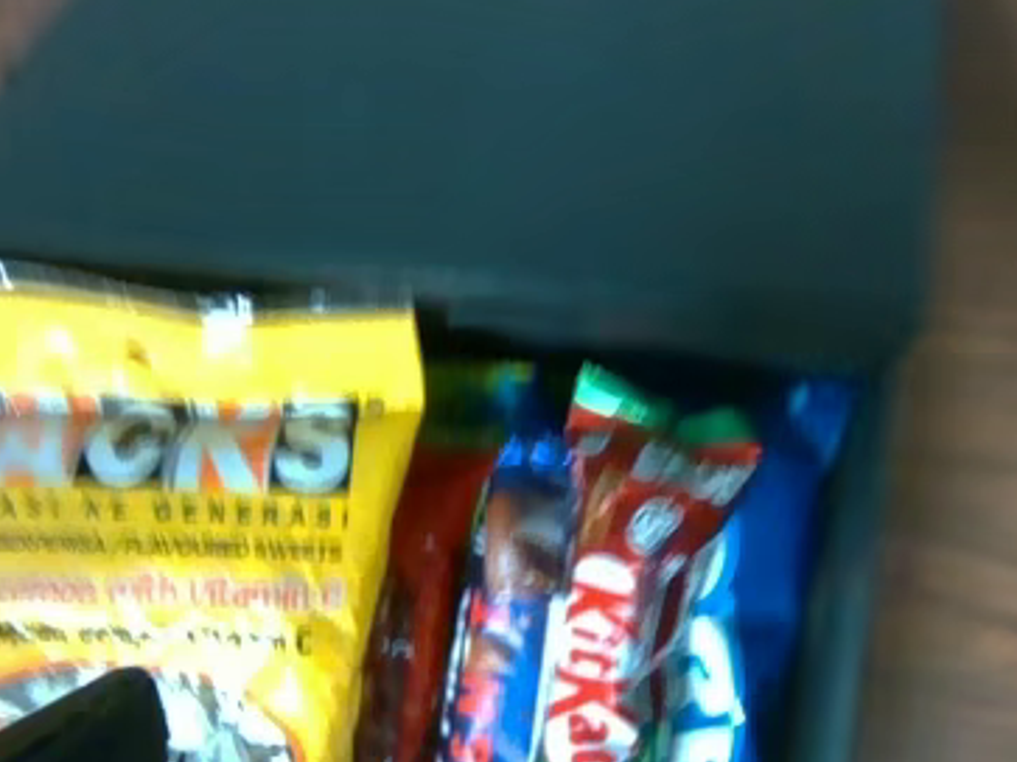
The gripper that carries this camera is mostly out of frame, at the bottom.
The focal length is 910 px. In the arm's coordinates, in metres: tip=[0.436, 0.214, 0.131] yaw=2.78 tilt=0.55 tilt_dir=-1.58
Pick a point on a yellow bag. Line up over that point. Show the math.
Yellow bag: at (135, 449)
Where the gripper would land: (683, 621)
Error right in the image ≈ -0.099 m
Error up in the image ≈ 0.033 m
Image right, in the arm's axes = (cos(yaw), sin(yaw)) = (cos(2.78), sin(2.78)) = (-0.935, 0.354)
Image up, in the arm's axes = (-sin(yaw), cos(yaw)) = (-0.354, -0.935)
Move = error right × image right + error up × image up = -0.099 × (-0.935, 0.354) + 0.033 × (-0.354, -0.935) = (0.081, -0.066) m
Goal = tip + move = (0.436, 0.214) + (0.081, -0.066) = (0.517, 0.148) m
Length of the move = √(0.081² + (-0.066)²) = 0.104 m
Already lined up (within 0.02 m)? 0.104 ≥ 0.02, so no
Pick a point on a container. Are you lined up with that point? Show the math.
Container: at (558, 116)
Where the gripper would land: (683, 621)
Error right in the image ≈ -0.022 m
Error up in the image ≈ 0.098 m
Image right, in the arm's axes = (cos(yaw), sin(yaw)) = (cos(2.78), sin(2.78)) = (-0.935, 0.354)
Image up, in the arm's axes = (-sin(yaw), cos(yaw)) = (-0.354, -0.935)
Move = error right × image right + error up × image up = -0.022 × (-0.935, 0.354) + 0.098 × (-0.354, -0.935) = (-0.014, -0.099) m
Goal = tip + move = (0.436, 0.214) + (-0.014, -0.099) = (0.422, 0.115) m
Length of the move = √((-0.014)² + (-0.099)²) = 0.100 m
Lined up (within 0.02 m)? 0.100 ≥ 0.02, so no
